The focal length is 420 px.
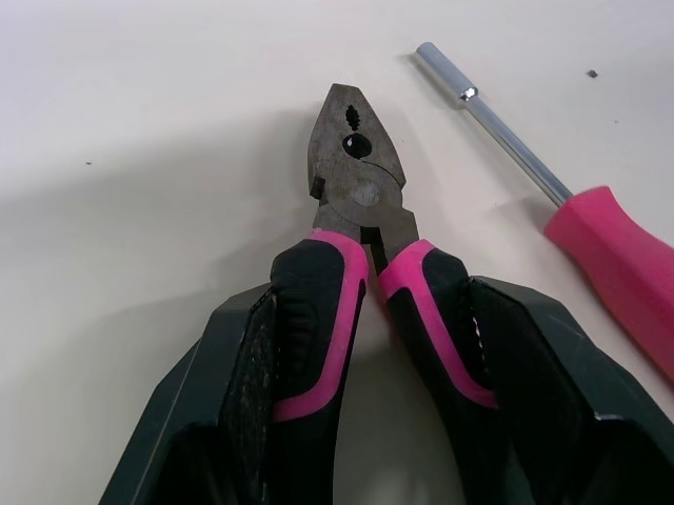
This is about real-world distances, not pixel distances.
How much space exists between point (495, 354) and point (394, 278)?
1.16 inches

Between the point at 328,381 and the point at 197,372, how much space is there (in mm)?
25

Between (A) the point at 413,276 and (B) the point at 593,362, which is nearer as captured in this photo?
(B) the point at 593,362

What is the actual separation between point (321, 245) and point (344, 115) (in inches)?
1.86

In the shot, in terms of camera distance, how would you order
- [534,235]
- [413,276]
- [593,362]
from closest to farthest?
[593,362] < [413,276] < [534,235]

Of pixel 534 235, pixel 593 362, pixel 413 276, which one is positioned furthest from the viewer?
pixel 534 235

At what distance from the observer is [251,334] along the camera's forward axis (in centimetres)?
6.8

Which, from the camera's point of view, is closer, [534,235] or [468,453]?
[468,453]

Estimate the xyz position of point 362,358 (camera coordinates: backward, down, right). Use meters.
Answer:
(-0.102, 0.027, 0.005)

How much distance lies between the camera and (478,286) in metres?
0.08

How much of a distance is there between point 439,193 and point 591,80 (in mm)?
93

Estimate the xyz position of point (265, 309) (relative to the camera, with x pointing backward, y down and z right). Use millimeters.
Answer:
(-76, 11, -14)

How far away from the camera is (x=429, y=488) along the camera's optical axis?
0.09 metres

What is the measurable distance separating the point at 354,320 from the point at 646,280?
0.246 ft

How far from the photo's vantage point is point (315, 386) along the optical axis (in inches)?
2.96

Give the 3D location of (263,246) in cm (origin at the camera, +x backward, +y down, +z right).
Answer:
(-11.3, -0.1, -2.1)

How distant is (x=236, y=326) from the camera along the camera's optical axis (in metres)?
0.07

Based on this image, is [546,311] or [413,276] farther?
[413,276]

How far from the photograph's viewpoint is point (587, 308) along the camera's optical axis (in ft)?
0.37

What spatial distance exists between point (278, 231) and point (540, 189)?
8.6cm

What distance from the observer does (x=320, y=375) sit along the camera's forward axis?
0.08 metres

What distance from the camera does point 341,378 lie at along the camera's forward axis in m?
0.08

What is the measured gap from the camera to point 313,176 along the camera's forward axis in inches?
4.24
